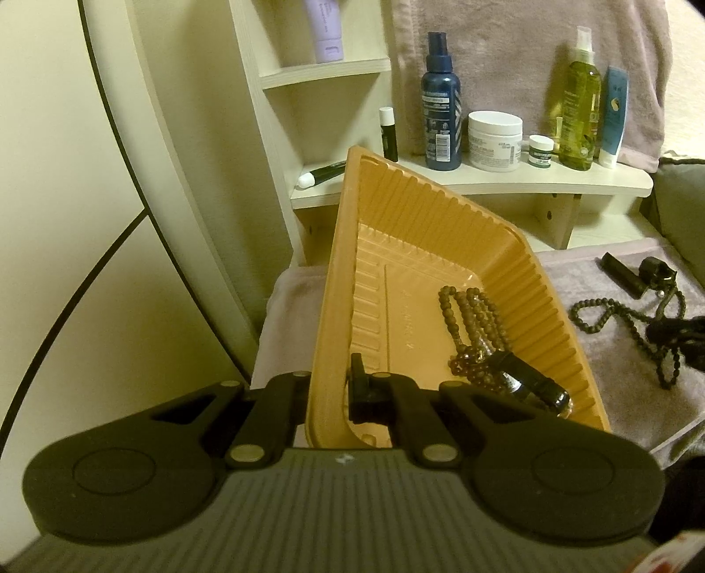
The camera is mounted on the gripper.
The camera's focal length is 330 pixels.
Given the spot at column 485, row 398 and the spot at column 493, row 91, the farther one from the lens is the spot at column 493, row 91.
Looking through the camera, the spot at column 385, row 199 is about two hundred ninety-two millimetres away.
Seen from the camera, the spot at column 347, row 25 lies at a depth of two hundred seventy-eight millimetres.
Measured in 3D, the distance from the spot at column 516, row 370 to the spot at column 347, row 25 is three hundred sixty-six millimetres.
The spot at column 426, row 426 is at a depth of seventy millimetres.
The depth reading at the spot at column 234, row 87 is three hundred thirty millimetres.
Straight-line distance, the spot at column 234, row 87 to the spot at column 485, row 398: three hundred ninety-nine millimetres.
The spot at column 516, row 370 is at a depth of two hundred six millimetres.
